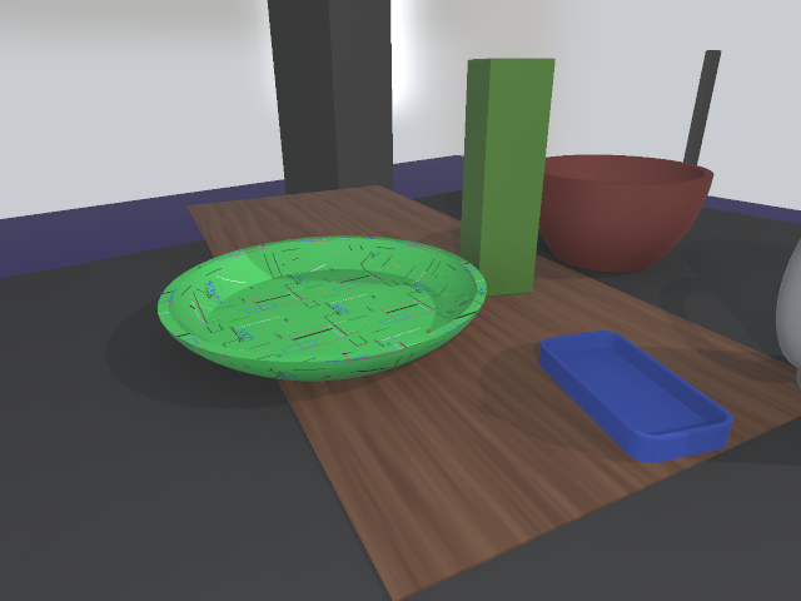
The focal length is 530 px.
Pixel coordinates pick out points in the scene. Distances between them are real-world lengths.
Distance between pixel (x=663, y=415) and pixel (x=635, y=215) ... 14.2 cm
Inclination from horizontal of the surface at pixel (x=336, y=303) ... 0 degrees
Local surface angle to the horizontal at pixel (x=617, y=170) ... 83 degrees
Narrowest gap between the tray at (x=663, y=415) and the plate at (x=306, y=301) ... 3.0 cm
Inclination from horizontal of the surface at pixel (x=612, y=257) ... 59 degrees
